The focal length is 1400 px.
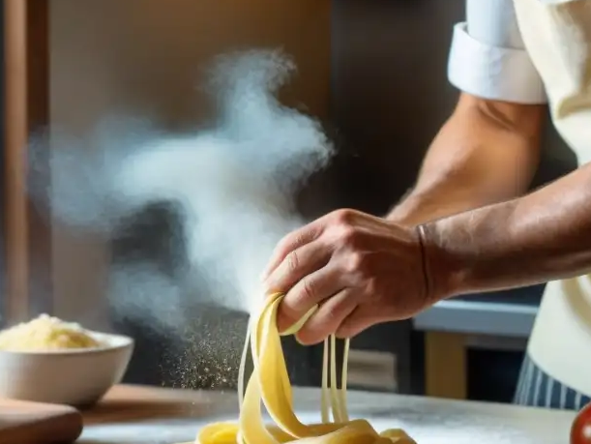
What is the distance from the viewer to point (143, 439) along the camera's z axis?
1.65m

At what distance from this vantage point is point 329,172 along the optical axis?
325 centimetres

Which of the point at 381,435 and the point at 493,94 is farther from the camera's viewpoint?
the point at 493,94

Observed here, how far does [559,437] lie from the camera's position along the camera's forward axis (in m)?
1.63

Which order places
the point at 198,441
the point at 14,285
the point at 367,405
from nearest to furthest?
the point at 198,441, the point at 367,405, the point at 14,285

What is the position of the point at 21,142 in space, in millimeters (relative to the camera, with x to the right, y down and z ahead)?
(-529, -153, 2739)

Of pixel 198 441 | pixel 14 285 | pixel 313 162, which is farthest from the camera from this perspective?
pixel 313 162

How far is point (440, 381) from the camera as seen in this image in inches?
119

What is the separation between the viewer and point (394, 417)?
1.79 meters

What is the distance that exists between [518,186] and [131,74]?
1197 mm

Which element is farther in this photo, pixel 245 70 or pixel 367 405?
pixel 245 70

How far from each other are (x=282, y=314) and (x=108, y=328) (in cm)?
157

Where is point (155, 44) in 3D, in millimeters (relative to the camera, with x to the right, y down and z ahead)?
(-296, -375, 2986)

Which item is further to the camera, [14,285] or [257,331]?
[14,285]

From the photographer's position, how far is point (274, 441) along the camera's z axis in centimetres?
142

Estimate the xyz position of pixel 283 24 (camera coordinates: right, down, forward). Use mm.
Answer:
(-26, -441, 3160)

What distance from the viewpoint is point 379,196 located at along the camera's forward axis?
318cm

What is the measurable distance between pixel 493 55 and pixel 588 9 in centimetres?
25

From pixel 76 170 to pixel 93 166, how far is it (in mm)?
40

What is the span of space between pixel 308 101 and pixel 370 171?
0.21 meters

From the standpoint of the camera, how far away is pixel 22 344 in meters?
1.83

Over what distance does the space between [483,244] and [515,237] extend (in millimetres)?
33

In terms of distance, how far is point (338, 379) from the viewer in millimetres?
3272
